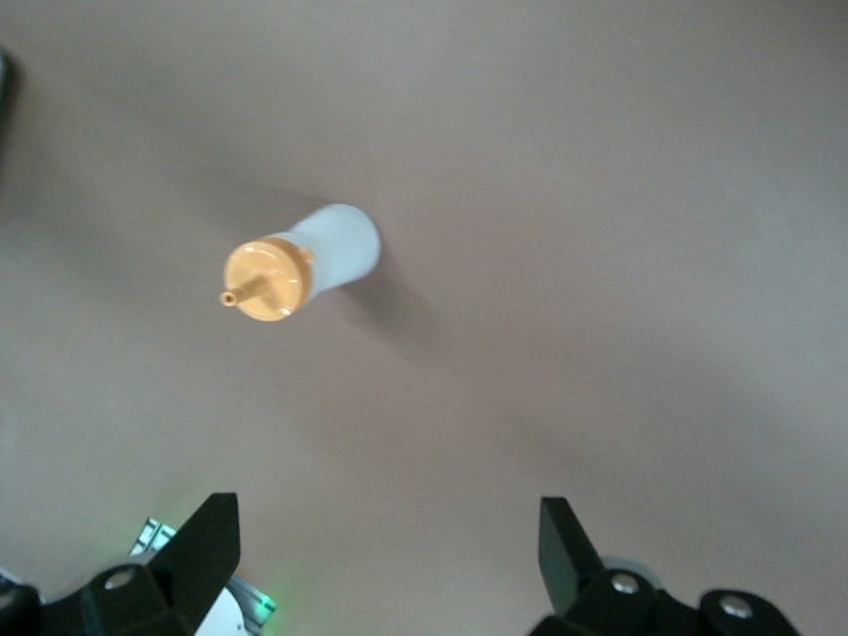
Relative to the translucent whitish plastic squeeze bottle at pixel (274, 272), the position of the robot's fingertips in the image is lower.
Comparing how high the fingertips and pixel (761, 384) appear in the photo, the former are lower.
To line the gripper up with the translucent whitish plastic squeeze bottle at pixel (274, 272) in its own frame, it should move 8.4 centimetres left and 7.1 centimetres up.
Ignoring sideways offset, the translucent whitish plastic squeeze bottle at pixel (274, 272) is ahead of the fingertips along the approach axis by 17.1 centimetres.
